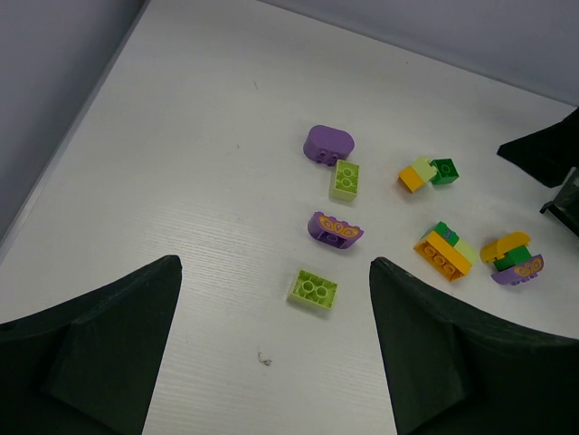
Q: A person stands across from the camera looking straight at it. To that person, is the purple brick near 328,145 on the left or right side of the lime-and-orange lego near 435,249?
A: right
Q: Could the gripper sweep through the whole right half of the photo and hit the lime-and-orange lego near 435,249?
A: yes
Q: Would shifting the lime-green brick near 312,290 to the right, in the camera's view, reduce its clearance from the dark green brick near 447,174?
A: yes
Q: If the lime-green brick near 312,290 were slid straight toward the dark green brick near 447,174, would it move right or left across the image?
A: right
